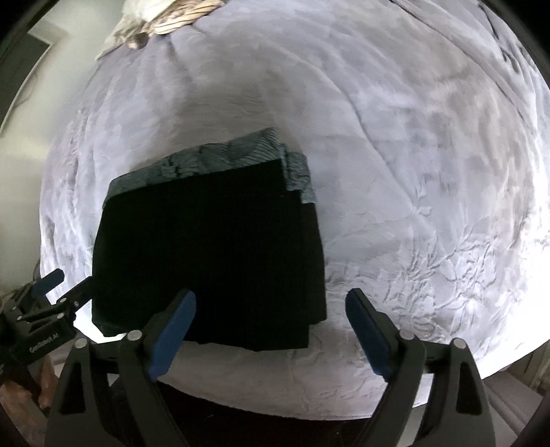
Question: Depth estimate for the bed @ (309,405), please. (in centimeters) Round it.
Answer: 19 centimeters

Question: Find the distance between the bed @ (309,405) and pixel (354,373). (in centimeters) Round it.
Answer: 7 centimeters

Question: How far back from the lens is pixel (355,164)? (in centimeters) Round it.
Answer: 21 centimeters

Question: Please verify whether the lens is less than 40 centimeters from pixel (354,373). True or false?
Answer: true

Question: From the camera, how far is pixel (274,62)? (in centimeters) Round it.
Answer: 23 centimeters

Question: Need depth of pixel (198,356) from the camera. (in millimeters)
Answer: 222 millimeters

